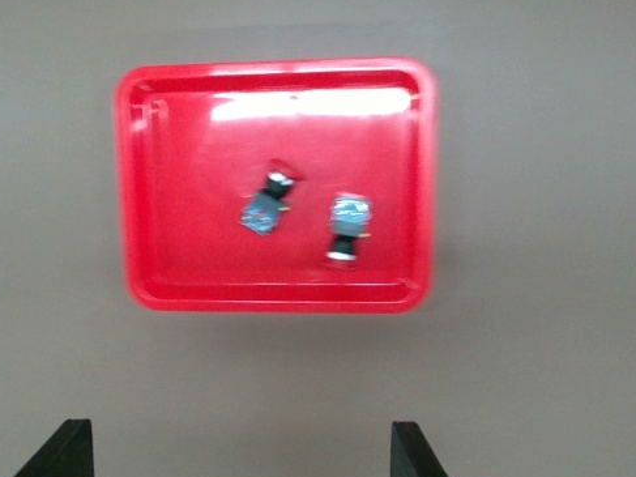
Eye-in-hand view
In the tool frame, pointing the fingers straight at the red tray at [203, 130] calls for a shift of 7.1 centimeters to the left and 14.9 centimeters up.
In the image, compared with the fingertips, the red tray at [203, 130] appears higher.
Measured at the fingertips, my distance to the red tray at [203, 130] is 44.3 centimeters.
